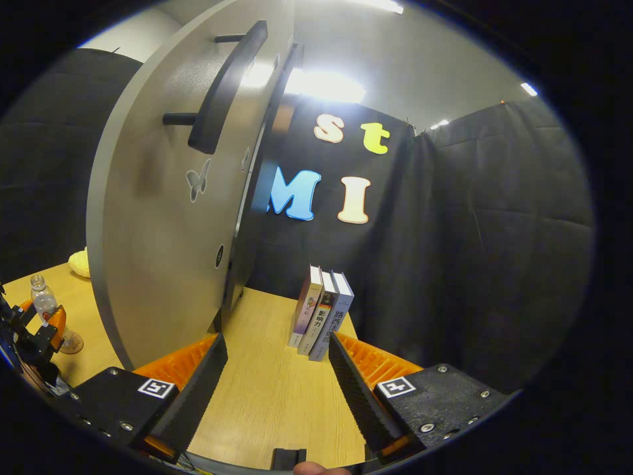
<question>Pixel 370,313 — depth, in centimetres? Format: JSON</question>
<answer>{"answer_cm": 94}</answer>
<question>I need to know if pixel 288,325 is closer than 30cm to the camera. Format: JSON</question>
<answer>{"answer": false}</answer>
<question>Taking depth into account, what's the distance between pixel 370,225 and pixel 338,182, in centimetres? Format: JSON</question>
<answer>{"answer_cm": 30}</answer>
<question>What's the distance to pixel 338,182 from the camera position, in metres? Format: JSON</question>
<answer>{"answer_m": 1.06}</answer>
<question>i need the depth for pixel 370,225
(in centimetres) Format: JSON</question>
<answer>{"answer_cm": 106}</answer>
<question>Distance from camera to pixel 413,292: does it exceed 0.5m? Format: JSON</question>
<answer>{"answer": true}</answer>
